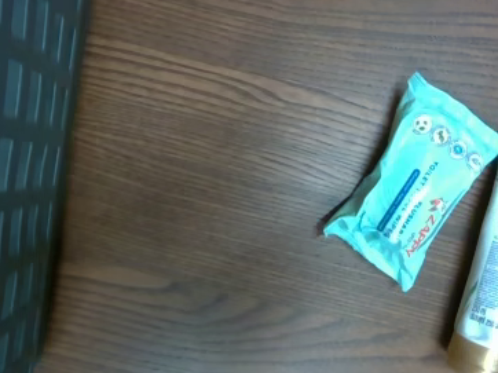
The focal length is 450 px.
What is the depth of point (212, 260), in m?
0.35
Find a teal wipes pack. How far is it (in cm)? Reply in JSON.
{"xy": [445, 145], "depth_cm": 30.3}
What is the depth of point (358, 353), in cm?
35.8
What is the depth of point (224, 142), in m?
0.33
